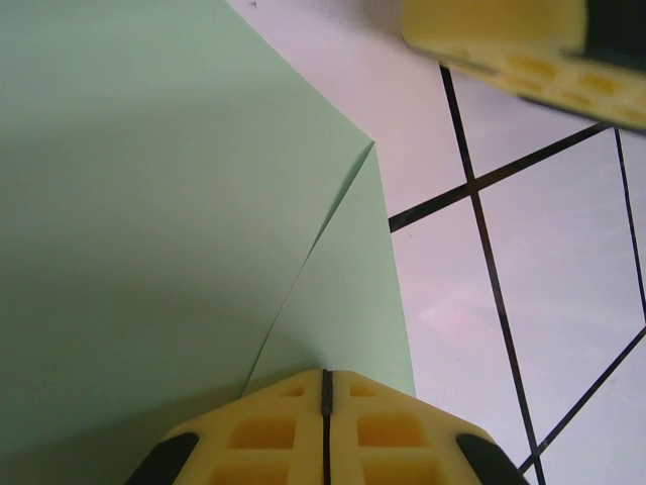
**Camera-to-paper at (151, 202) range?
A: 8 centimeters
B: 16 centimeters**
A: 8 centimeters

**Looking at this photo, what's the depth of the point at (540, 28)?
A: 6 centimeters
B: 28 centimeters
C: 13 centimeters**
A: 6 centimeters

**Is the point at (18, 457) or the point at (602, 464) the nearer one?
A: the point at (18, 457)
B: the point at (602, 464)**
A: the point at (18, 457)

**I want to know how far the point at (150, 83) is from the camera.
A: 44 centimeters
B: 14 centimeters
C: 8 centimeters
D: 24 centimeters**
C: 8 centimeters

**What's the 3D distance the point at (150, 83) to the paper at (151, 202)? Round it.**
2 centimeters.

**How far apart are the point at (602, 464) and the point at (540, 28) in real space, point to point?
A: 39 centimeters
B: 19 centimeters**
B: 19 centimeters

